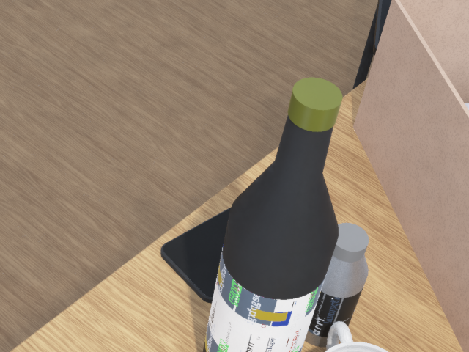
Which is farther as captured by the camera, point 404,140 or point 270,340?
point 404,140

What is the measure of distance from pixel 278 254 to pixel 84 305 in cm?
25.0

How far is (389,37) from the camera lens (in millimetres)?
874

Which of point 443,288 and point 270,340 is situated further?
point 443,288

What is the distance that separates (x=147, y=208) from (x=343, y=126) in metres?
1.206

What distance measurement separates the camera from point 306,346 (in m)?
0.764

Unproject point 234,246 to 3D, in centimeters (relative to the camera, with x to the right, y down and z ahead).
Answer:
(0.0, 4.7, 59.7)

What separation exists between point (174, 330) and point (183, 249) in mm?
84

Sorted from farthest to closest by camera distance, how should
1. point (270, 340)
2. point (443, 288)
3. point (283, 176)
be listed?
point (443, 288) → point (270, 340) → point (283, 176)

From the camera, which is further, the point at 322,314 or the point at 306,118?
the point at 322,314

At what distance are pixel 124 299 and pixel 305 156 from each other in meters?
0.294

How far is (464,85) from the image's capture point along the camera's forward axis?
968mm

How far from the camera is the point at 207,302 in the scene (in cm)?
78.3

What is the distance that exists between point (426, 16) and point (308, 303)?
385 mm

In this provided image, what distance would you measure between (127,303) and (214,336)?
12.6cm

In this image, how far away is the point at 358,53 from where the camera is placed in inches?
106.03

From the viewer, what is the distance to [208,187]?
220.8 centimetres

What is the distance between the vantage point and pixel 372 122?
928 mm

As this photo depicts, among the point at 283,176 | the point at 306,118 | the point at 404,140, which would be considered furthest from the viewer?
the point at 404,140

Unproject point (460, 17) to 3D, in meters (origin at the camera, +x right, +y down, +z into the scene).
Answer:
(0.227, -0.160, 0.895)

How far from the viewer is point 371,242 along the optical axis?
860mm

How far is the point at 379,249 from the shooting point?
2.805ft

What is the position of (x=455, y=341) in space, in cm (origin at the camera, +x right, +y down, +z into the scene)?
(19.6, 14.7, 78.9)
